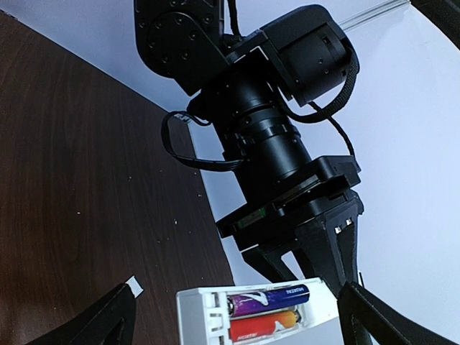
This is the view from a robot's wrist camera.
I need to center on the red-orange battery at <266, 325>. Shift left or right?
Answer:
That's right.
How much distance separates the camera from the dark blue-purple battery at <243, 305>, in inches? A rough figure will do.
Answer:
Around 4 inches.
